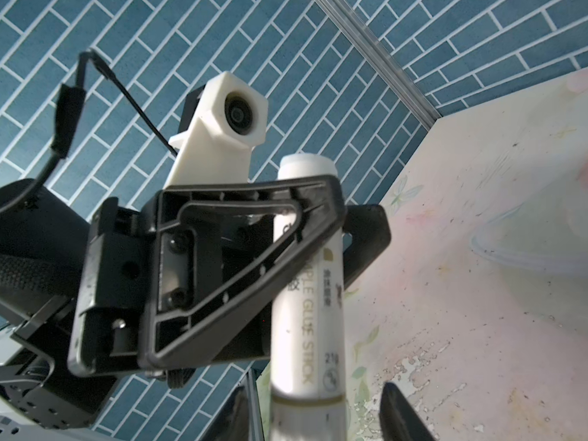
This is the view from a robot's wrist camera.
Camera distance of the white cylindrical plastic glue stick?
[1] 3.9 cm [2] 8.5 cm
2
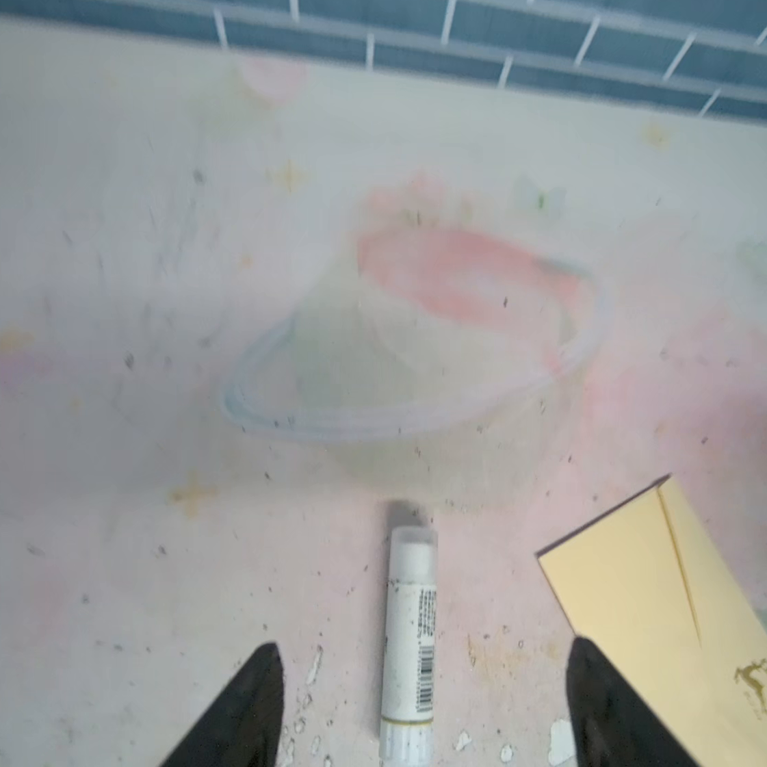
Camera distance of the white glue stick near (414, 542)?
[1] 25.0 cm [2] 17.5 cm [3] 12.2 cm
1
